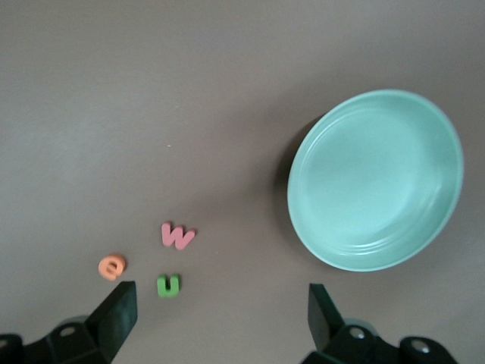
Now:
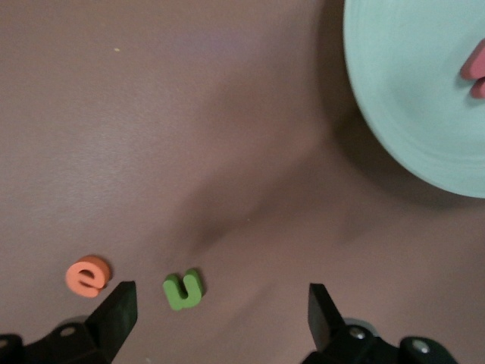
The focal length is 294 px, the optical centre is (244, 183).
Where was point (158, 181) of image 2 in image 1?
[170, 219]
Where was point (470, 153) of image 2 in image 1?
[344, 239]
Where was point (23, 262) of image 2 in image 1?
[70, 250]
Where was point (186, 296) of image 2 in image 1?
[169, 289]
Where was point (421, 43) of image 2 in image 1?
[329, 179]
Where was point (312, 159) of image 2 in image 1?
[260, 225]
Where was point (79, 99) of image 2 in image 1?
[136, 164]
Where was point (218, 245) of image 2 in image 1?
[195, 262]
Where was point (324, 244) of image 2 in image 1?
[257, 273]
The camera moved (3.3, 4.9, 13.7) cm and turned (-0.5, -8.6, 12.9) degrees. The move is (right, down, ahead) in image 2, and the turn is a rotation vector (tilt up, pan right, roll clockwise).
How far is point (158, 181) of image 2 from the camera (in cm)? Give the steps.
In image 1: (170, 219)
Lens distortion: small
Without the rotation = (170, 219) rotated by (0.5, 8.6, -12.9) degrees = (225, 226)
Shift in x = 225 - 158 = 67 px
Pixels from centre = 225 - 244 = -19 px
Depth = (focal length · move right - pixels from centre · move ahead) / shift = (294 · 3.3 - (-19) · 13.7) / 67 = (970.2 - (-260.3)) / 67 = 1230.5 / 67 = 18.4 cm
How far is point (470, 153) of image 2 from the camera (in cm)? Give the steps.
In image 1: (344, 239)
Lens distortion: small
Without the rotation = (344, 239) rotated by (0.5, 8.6, -12.9) degrees = (406, 210)
Shift in x = 406 - 470 = -64 px
Pixels from centre = 406 - 244 = 162 px
Depth = (focal length · move right - pixels from centre · move ahead) / shift = (294 · 3.3 - 162 · 13.7) / (-64) = (970.2 - 2219.4) / (-64) = -1249.2 / (-64) = 19.5 cm
